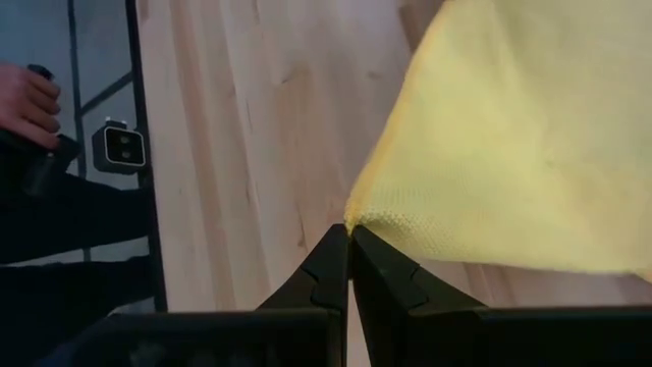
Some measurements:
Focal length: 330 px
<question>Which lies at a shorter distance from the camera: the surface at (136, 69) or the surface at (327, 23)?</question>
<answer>the surface at (327, 23)</answer>
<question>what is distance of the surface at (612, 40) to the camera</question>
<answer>about 18.9 centimeters</answer>
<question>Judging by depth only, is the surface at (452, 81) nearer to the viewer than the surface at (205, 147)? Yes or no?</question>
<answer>yes</answer>
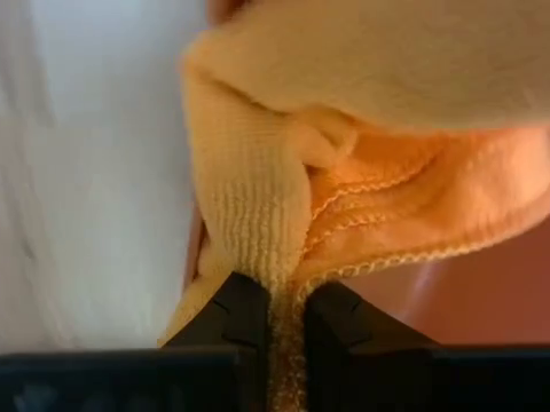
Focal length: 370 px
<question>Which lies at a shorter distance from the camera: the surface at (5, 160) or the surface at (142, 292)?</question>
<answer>the surface at (5, 160)</answer>
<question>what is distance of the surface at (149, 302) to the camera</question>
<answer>about 18.9 centimeters</answer>
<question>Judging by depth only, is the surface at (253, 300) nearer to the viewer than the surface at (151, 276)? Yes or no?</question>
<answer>yes</answer>
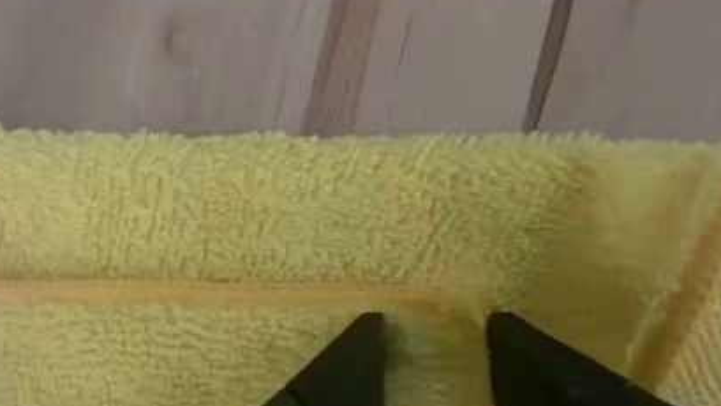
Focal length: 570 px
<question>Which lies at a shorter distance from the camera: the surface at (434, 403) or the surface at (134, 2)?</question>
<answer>the surface at (434, 403)</answer>
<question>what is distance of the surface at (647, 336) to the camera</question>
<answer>about 10.2 centimeters</answer>
